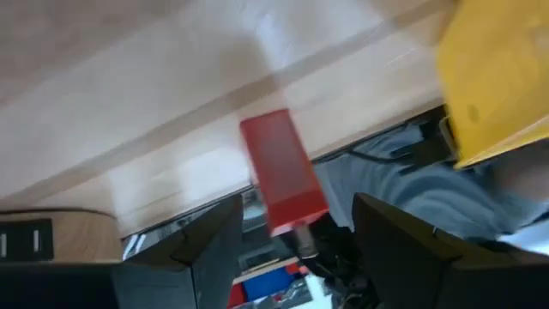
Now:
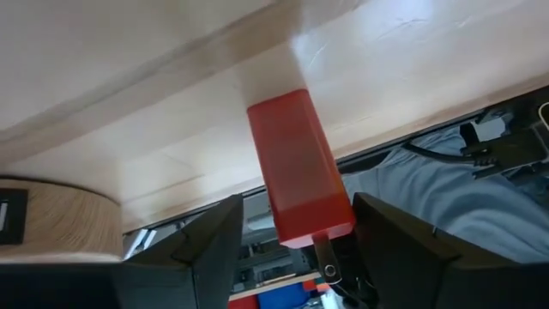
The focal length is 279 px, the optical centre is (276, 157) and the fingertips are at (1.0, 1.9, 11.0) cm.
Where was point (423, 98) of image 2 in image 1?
[361, 115]
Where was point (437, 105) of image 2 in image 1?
[371, 120]
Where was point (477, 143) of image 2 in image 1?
[401, 148]
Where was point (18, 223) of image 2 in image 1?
[48, 244]
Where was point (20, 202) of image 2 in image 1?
[47, 229]
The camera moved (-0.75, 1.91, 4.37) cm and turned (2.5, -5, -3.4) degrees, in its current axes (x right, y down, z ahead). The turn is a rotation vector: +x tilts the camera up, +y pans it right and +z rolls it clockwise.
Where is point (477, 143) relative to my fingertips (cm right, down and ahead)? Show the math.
Match in image 1: (401, 148)
Lens distortion: small
With the camera's turn undone = (401, 148) rotated by (-2.5, 5, 3.4) degrees = (431, 169)
Parallax in x = 431 - 477 = -46 px
Pixels from centre = 431 - 276 = 155 px
Depth = (focal length * move right - pixels from centre * move ahead) / parallax = (279 * (-0.75) - 155 * 4.37) / (-46) = (-209.25 - 677.35) / (-46) = -886.6 / (-46) = 19.3 cm
Right of the camera ≈ 14.1 cm
Down from the camera ≈ -1.0 cm
From the fingertips = (right, down, depth) - fingertips = (14.1, -1.0, 19.3) - (1.0, 1.9, 11.0) = (13.1, -2.9, 8.3) cm
Between the fingers? no
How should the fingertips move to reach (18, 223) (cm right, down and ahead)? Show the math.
Match in image 1: (48, 244)
Lens distortion: small
With the camera's turn undone = (48, 244) rotated by (-2.5, 5, 3.4) degrees = (79, 239)
Parallax in x = 79 - 18 = 61 px
Pixels from centre = 79 - 276 = -197 px
Depth = (focal length * move right - pixels from centre * move ahead) / parallax = (279 * (-0.75) - (-197) * 4.37) / 61 = (-209.25 - (-860.89)) / 61 = 651.64 / 61 = 10.7 cm
Right of the camera = (x - centre x) * depth / focal length = (18 - 276) * 10.7 / 279 = -9.9 cm
Down from the camera = (y - centre y) * depth / focal length = (223 - 157) * 10.7 / 279 = 2.5 cm
From the fingertips = (right, down, depth) - fingertips = (-9.9, 2.5, 10.7) - (1.0, 1.9, 11.0) = (-10.9, 0.6, -0.3) cm
Between the fingers? no
